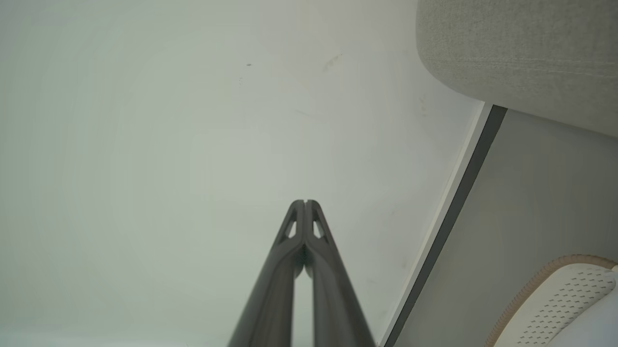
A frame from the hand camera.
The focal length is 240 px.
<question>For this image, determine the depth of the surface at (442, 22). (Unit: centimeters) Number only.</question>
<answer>26.0</answer>
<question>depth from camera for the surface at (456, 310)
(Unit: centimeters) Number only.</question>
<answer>64.5</answer>
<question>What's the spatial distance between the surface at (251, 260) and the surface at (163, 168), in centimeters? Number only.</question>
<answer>34.9</answer>
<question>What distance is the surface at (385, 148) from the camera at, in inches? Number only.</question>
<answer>21.9</answer>
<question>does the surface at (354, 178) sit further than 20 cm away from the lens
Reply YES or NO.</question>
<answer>YES.</answer>
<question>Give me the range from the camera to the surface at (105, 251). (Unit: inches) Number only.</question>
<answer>26.4</answer>
